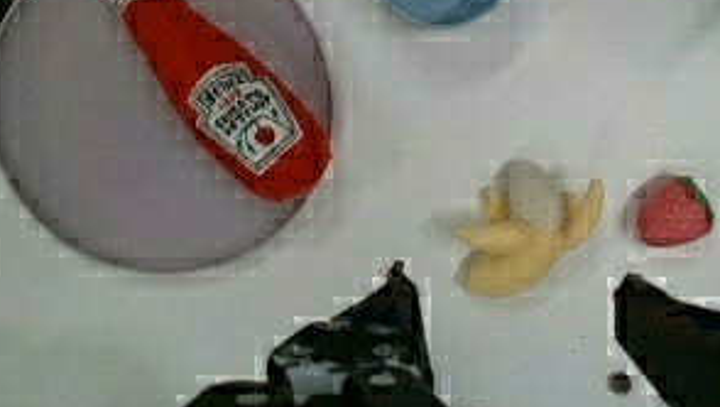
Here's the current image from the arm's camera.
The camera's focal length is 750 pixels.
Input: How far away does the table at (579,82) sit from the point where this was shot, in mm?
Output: 581 mm
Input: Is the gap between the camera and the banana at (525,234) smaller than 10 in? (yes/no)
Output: no
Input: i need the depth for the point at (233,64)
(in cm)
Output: 52.2 cm
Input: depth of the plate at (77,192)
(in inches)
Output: 22.6 in
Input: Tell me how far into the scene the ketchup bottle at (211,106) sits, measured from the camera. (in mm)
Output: 521 mm
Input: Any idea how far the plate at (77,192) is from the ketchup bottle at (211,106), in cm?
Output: 13.6 cm
